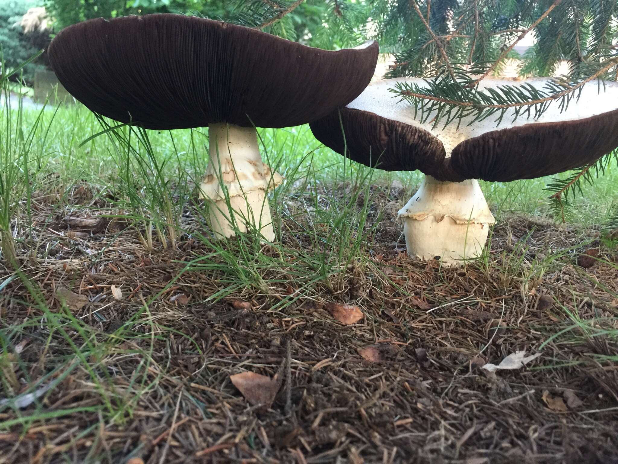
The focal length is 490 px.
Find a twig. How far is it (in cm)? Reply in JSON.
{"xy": [288, 378], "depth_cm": 21.1}
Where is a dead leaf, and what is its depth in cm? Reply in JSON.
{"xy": [512, 361], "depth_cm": 23.2}
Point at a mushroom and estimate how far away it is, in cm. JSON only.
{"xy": [209, 93], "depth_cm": 26.7}
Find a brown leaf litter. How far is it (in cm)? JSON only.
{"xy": [345, 313], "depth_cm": 26.1}
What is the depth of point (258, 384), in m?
0.209
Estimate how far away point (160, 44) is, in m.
0.235
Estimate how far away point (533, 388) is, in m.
0.215
